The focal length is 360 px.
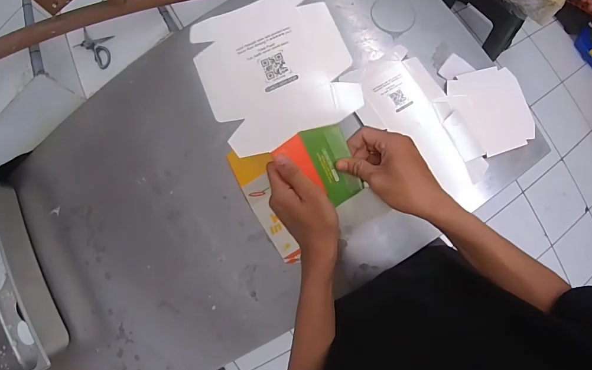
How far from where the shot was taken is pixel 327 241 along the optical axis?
16.55 inches

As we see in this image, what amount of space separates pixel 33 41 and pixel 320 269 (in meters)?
0.74

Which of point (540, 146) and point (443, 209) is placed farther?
point (540, 146)

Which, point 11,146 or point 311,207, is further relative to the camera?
point 11,146

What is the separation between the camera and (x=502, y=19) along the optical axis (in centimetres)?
109.9

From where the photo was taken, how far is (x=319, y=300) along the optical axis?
0.42 metres

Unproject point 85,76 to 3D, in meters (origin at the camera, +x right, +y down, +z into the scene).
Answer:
(-0.558, -0.286, 0.811)

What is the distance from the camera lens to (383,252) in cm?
67.1

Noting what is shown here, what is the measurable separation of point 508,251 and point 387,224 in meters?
0.33

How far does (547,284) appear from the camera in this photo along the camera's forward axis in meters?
0.33

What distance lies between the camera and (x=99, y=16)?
0.64 metres

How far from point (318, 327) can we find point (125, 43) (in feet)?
2.67

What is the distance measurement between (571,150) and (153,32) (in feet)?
6.04

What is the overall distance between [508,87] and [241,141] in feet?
1.93

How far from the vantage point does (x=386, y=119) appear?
0.69 m

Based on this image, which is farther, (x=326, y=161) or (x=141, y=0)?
(x=141, y=0)

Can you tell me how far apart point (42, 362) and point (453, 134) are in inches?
39.17

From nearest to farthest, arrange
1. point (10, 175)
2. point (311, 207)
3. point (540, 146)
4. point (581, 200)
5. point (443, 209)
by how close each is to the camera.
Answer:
point (443, 209)
point (311, 207)
point (540, 146)
point (10, 175)
point (581, 200)

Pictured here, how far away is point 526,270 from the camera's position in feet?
1.10

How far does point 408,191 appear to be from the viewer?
0.37 m

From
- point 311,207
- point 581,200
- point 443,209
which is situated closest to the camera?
point 443,209

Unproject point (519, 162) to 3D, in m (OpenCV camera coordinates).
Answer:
(0.466, -0.048, 0.654)

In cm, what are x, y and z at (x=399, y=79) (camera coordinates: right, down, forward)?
(21.1, -21.8, 70.1)
